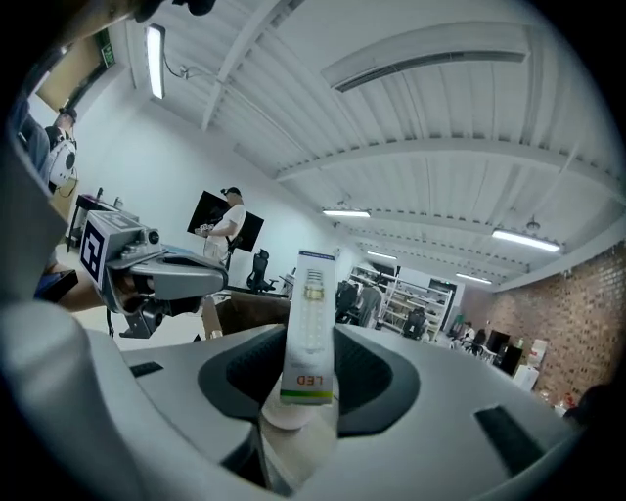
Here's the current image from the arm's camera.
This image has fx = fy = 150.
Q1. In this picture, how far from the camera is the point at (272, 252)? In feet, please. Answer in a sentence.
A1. The distance between the lens and the point at (272, 252) is 10.5 feet.

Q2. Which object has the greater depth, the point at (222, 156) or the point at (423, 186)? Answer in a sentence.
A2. Ranking the point at (222, 156) and the point at (423, 186) by depth, the farther comes out as the point at (222, 156).

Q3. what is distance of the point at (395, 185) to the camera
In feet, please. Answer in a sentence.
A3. The depth of the point at (395, 185) is 6.6 feet.

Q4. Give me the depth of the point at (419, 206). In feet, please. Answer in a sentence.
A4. The point at (419, 206) lies at roughly 7.2 feet from the camera.

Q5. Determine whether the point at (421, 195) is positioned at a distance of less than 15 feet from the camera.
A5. Yes

